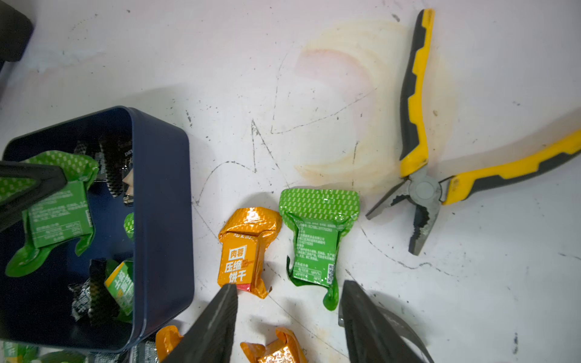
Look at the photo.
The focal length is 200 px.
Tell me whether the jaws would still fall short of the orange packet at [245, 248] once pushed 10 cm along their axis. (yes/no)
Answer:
No.
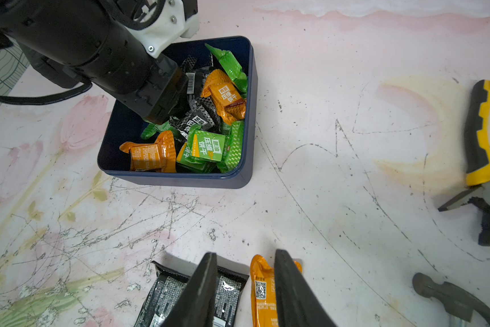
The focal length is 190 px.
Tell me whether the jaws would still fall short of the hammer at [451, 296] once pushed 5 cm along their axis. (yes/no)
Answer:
No.
